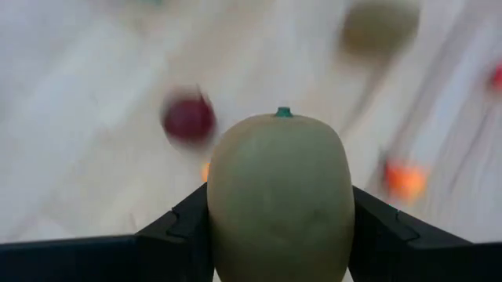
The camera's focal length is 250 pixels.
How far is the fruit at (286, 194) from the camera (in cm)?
8.2
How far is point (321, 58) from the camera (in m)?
0.280
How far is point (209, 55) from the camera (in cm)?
27.5
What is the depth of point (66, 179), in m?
0.236
